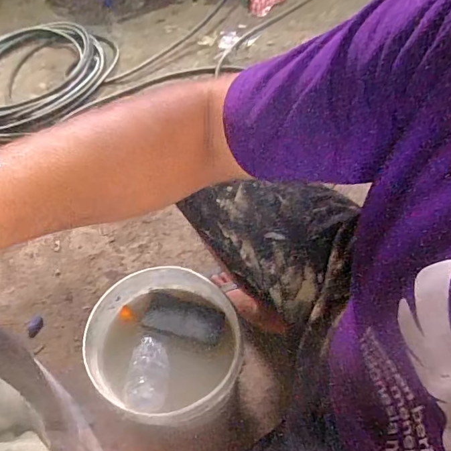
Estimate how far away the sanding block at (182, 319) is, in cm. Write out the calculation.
Opposite edges: (144, 308), (225, 330)
Real span ≈ 15.4 cm
Apparent span = √((225 - 144)² + (330 - 308)²) = 84 px
Focal length ≈ 430 px
Depth = focal length · real span / apparent span = 430 · 15.4 / 84 = 78.8 cm
